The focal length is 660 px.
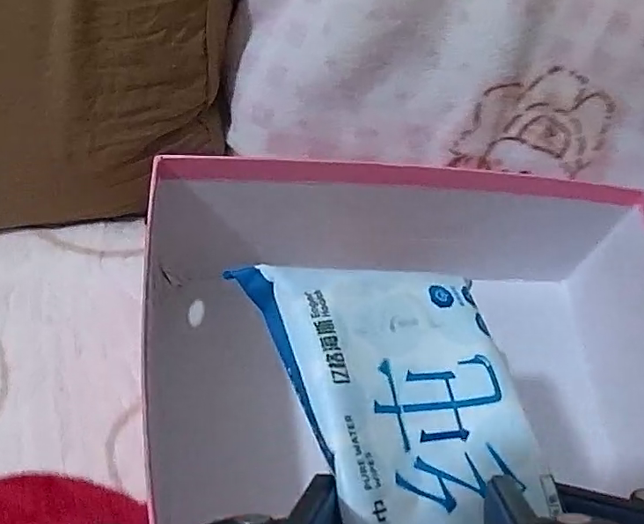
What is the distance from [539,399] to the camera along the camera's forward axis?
15.53 inches

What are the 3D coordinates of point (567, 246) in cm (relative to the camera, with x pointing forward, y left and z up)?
(40.7, -15.8, 1.3)

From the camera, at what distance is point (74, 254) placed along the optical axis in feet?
1.257

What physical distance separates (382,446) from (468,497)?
25 millimetres

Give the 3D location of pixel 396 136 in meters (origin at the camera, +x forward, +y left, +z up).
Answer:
(0.396, -0.044, 0.077)

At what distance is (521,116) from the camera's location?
382mm

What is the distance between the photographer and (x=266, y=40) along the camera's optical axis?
1.263 feet

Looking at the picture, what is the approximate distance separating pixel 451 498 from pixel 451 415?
0.068ft

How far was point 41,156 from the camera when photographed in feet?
1.136

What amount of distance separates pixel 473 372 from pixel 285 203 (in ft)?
0.649

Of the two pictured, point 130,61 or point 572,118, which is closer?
point 130,61

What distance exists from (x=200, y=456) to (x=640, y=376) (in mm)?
264

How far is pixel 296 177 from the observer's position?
0.324 m

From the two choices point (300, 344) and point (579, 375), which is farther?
point (579, 375)

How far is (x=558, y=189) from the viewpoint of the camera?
35.4 cm

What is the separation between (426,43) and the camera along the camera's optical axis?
1.189 ft

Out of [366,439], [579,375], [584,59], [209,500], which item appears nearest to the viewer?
[366,439]

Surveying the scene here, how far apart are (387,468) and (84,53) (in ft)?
0.926

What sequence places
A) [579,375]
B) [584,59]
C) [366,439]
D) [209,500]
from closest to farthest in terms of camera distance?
[366,439]
[209,500]
[584,59]
[579,375]

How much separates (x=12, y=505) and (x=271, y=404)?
6.11 inches

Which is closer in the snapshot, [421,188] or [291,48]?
[421,188]

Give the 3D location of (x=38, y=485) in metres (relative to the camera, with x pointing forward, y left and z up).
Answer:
(0.307, 0.152, -0.111)

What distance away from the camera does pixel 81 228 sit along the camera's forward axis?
393 mm
